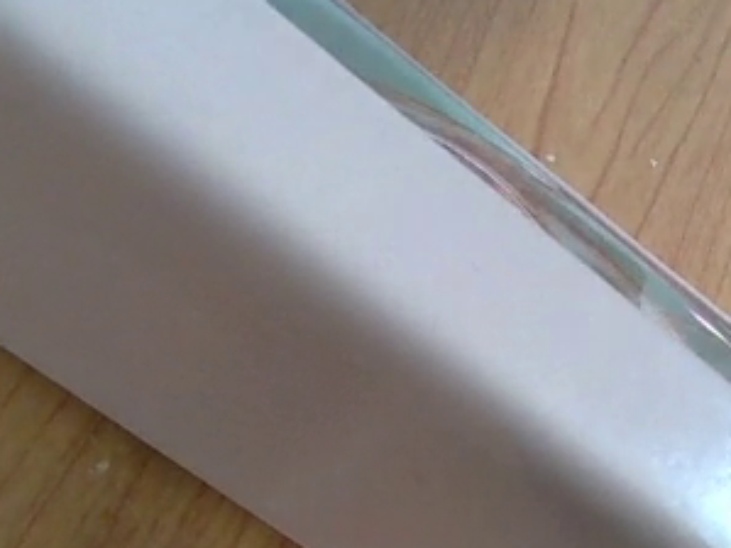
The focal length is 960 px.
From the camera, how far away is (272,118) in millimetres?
63

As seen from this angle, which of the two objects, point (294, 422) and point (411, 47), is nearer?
point (294, 422)

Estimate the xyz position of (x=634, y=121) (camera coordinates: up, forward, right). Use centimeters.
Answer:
(3.4, 21.2, 6.0)

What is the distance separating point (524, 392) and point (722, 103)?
18.9 centimetres

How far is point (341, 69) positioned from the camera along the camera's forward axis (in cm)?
6.5

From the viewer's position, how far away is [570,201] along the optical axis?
0.628 feet

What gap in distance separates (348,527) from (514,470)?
3.9 cm

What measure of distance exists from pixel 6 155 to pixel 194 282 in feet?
0.054

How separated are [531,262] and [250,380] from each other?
3.0cm

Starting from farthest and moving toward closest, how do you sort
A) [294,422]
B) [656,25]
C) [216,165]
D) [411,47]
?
[656,25] > [411,47] > [294,422] > [216,165]

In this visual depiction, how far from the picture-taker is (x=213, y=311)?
7.6 cm

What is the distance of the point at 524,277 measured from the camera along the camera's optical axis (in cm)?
6.5

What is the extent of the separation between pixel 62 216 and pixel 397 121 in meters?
0.029

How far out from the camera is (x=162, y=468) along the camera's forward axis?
0.135 m

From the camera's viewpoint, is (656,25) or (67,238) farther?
(656,25)

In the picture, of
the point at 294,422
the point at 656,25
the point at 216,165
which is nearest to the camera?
the point at 216,165

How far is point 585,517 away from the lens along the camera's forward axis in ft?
0.223

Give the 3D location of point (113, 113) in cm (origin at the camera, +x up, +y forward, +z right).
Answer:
(1.0, 6.2, -1.5)

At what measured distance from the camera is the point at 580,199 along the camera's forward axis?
192 millimetres

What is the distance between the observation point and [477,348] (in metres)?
0.063

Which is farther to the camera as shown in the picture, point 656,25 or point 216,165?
point 656,25

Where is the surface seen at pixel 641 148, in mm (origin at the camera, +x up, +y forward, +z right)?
(27, 209, 61)
